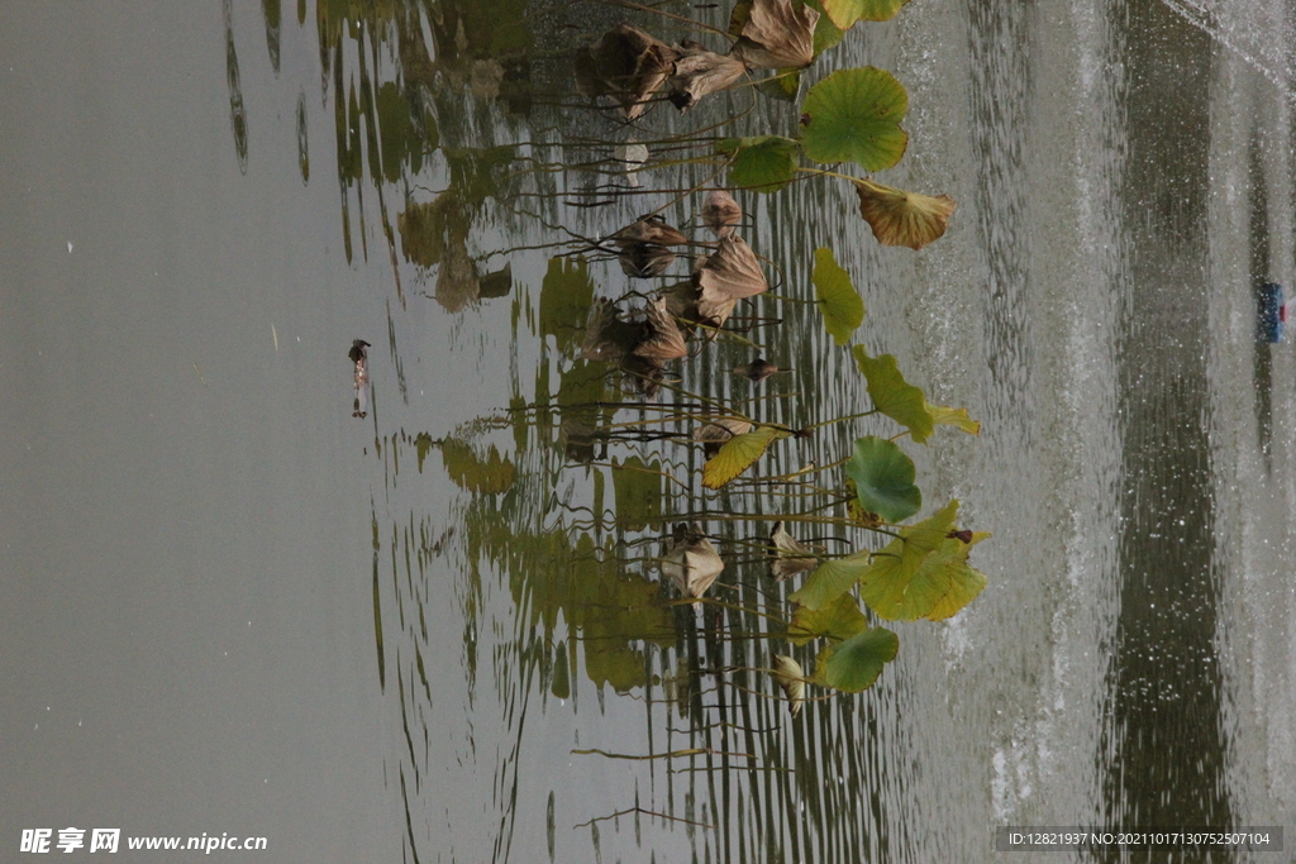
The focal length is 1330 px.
* **width (the withered brown lotus leaf at column 625, row 67):** 0.29 meters
* **real length of the green lotus leaf at column 923, row 572:** 0.41 meters
* **the curled dry leaf at column 904, row 214 to the green lotus leaf at column 923, row 572 dist:** 1.08 meters
